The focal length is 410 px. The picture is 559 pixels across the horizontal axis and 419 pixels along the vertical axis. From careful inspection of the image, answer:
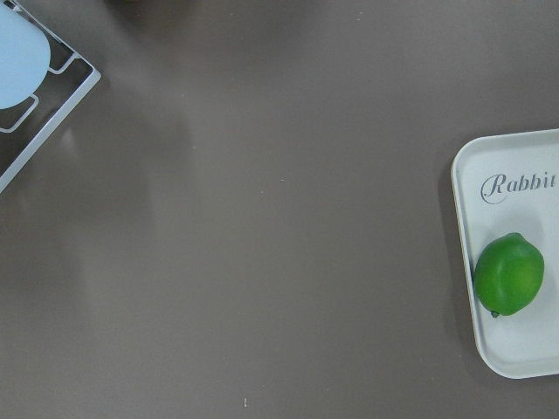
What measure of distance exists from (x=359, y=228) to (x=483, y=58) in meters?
0.21

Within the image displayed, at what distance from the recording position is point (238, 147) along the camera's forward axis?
38.9 centimetres

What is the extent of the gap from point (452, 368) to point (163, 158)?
0.33 metres

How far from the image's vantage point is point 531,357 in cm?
37.3

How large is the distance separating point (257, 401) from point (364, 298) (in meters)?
0.14

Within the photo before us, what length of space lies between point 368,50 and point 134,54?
228 millimetres

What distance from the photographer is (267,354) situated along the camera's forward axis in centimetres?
37.3

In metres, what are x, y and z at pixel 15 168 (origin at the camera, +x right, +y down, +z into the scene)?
(-0.250, -0.041, 0.383)

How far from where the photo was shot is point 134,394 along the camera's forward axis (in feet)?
1.21

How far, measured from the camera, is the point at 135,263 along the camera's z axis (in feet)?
1.25

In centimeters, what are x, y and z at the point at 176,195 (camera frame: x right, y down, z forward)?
(-9.8, -1.6, 38.5)

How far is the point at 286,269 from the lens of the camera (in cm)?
38.0

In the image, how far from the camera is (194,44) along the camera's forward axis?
0.40 m

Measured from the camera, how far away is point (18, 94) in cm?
30.5

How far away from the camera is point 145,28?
398 mm

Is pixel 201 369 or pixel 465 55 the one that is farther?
pixel 465 55

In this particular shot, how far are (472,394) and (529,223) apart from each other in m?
0.17

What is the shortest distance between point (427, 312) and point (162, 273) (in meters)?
0.25

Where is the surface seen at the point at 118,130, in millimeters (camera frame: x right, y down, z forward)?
(-155, -78, 390)
